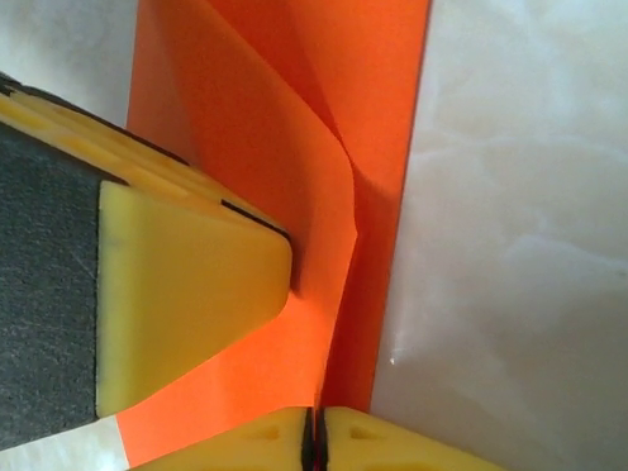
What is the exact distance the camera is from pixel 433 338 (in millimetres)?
83

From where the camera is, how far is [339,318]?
9.4cm

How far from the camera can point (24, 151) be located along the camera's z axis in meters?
0.063

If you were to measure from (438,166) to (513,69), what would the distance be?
0.059ft

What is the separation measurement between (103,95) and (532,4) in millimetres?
133

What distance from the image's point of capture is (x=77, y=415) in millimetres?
72

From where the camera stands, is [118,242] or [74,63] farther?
[74,63]

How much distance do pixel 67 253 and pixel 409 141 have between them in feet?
0.183

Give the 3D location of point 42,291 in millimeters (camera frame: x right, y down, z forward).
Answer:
(-37, 8, 67)

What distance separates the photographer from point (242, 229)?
0.276 feet

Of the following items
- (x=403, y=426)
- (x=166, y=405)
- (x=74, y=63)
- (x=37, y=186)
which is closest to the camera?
(x=37, y=186)

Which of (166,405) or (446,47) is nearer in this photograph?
(446,47)

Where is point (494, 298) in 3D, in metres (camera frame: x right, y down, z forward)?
(0.027, 0.010, 0.075)

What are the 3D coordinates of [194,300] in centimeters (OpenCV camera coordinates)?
(-1.9, 1.0, 7.9)

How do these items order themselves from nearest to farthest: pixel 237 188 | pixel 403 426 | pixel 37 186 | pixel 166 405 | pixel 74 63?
pixel 37 186
pixel 403 426
pixel 237 188
pixel 166 405
pixel 74 63

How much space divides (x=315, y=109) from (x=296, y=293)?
0.036 m

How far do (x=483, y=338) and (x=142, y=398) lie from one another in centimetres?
5.3

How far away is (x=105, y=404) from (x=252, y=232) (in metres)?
0.035

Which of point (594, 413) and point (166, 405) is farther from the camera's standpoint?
point (166, 405)

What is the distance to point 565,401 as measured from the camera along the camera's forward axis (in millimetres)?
69

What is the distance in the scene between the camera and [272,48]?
103 millimetres

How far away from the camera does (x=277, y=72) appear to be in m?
0.102

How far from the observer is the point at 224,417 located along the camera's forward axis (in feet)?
0.393
